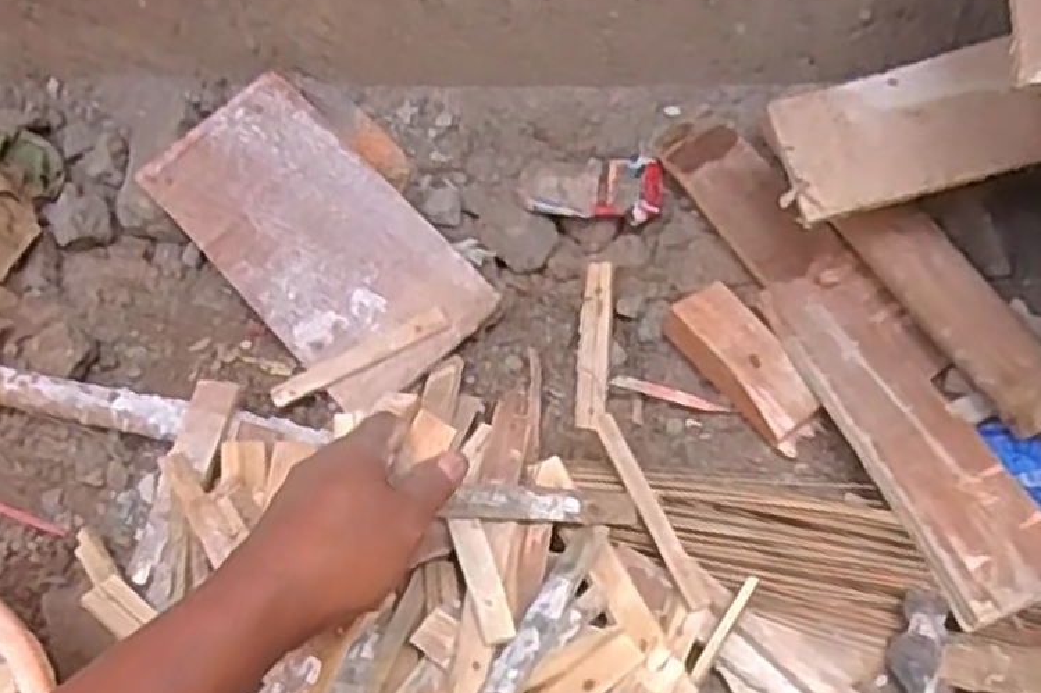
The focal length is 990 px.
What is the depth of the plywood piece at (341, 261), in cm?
86.8
